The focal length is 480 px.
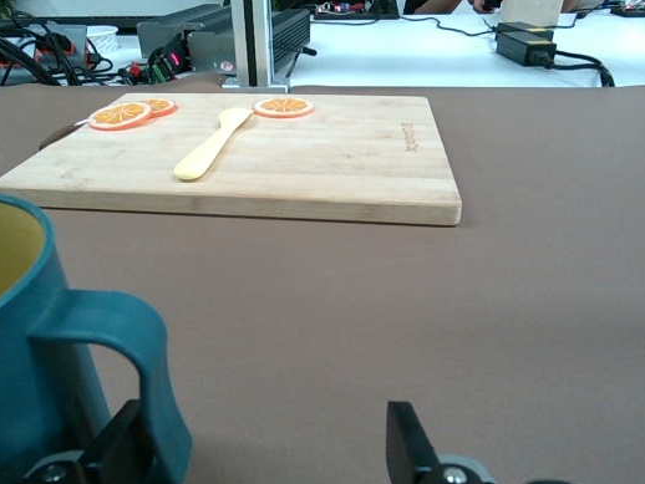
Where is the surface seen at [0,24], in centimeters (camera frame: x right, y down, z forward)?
(-50.8, -34.4, 73.8)

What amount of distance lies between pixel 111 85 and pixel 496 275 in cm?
60.5

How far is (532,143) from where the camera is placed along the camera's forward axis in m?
0.441

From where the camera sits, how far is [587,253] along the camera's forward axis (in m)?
0.293

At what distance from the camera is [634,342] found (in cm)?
22.9

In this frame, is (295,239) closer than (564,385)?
No

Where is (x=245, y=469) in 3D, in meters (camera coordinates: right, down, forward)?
(-0.028, 0.083, 0.171)

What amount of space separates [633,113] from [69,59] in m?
0.748

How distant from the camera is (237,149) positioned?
38.7 cm

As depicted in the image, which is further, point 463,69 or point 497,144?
point 463,69

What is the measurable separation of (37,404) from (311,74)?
645 millimetres

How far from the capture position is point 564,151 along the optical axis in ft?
1.400

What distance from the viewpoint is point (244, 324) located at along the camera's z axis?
0.237m

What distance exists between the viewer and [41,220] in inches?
5.25

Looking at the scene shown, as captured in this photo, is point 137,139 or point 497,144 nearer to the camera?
point 137,139

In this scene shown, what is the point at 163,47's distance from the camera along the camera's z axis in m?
0.663

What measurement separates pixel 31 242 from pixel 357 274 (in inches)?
6.80

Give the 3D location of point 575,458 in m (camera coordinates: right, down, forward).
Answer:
(0.092, 0.079, 0.178)

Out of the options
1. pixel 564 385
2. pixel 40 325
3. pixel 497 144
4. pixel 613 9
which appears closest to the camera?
pixel 40 325

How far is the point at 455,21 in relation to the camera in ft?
3.540

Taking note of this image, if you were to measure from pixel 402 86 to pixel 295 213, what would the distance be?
1.152 ft

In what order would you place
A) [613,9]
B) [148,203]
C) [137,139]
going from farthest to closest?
[613,9], [137,139], [148,203]

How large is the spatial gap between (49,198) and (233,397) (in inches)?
8.98
